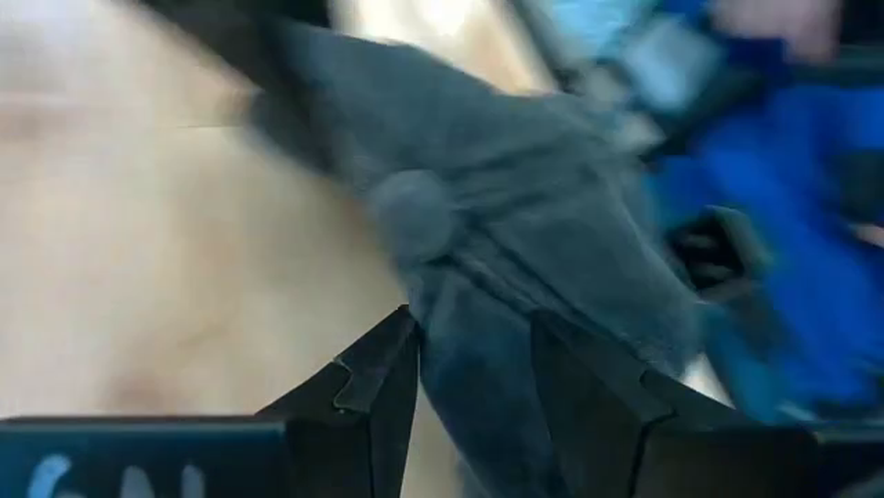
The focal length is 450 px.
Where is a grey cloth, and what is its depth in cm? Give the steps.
Pixel: (495, 184)
Edges: (399, 272), (638, 169)
Apparent size = √((638 − 399)² + (272 − 169)²) = 260 px
Actual size ≈ 6.4 cm
Distance from the camera = focal length × actual size ÷ apparent size = 450 × 6.4 ÷ 260 = 11.1 cm
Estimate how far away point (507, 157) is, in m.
0.11
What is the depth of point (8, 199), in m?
0.13
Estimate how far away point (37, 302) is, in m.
0.12
